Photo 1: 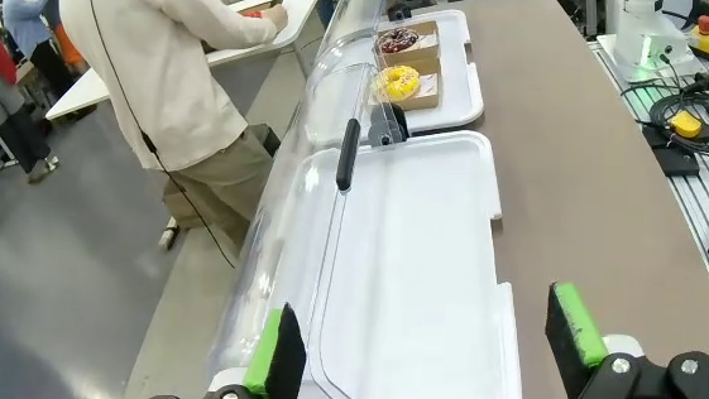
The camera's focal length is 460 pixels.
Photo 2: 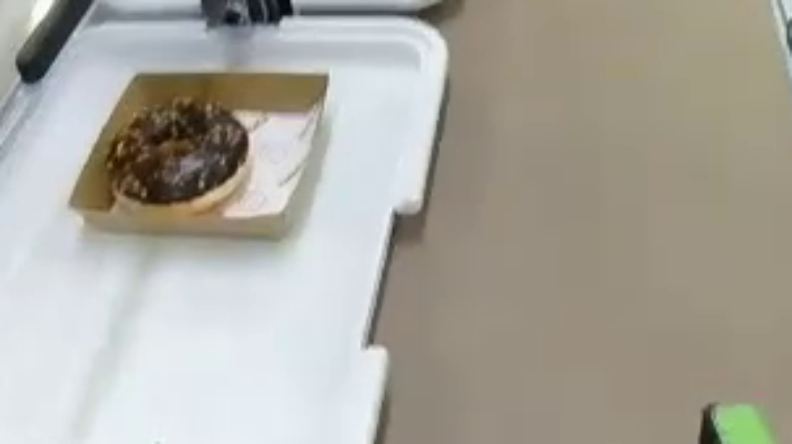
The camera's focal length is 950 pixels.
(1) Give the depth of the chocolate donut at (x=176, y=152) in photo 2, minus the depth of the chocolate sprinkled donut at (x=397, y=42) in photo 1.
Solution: -35.7 cm
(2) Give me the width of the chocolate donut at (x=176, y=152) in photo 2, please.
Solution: 9.0 cm
